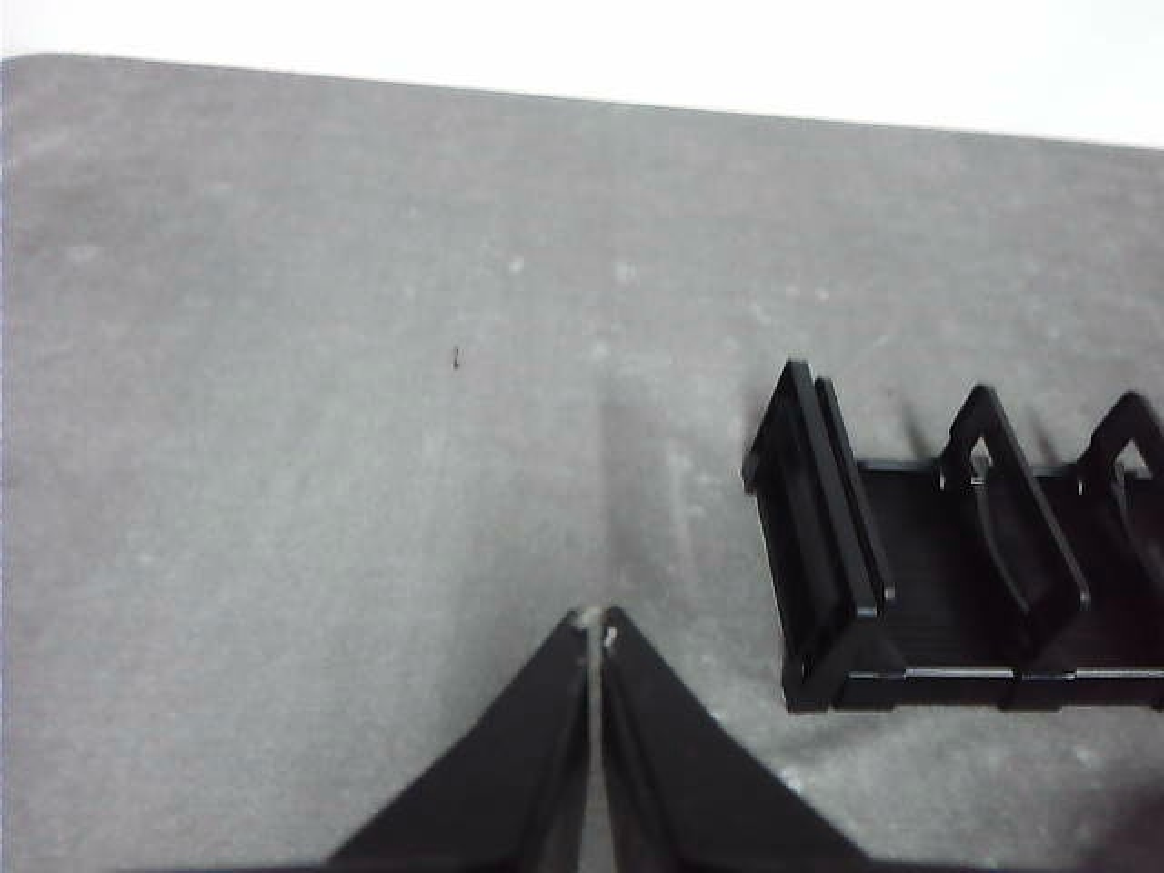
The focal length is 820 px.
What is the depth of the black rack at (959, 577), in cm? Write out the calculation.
Actual size ≈ 12.4 cm
Edges: (953, 422), (953, 702)
Size in the image = 702 - 422 = 280 px
Distance from the camera = focal length × actual size / size in the image = 820 × 12.4 / 280 = 36.3 cm
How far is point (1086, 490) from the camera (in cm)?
38.9
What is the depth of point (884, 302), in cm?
50.0
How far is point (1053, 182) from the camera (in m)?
0.611
